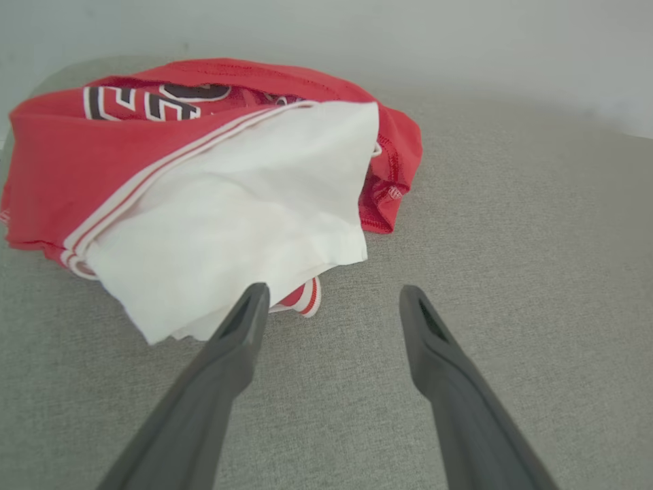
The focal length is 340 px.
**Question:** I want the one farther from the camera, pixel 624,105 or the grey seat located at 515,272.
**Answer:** The farther one is pixel 624,105.

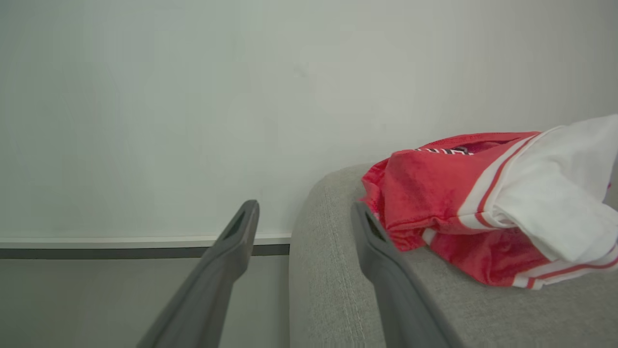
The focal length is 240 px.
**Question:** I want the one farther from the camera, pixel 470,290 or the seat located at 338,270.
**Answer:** The farther one is the seat located at 338,270.

